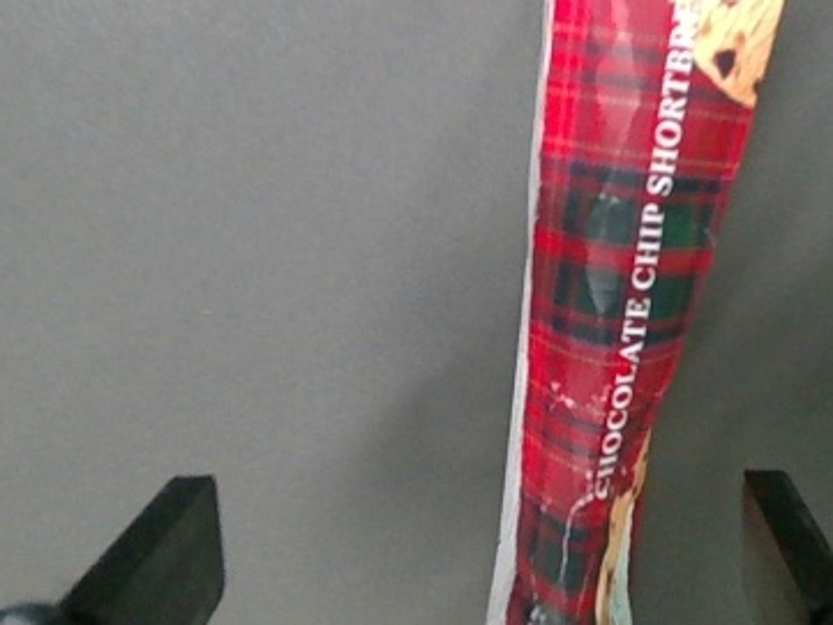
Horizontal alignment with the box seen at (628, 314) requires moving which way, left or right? Right
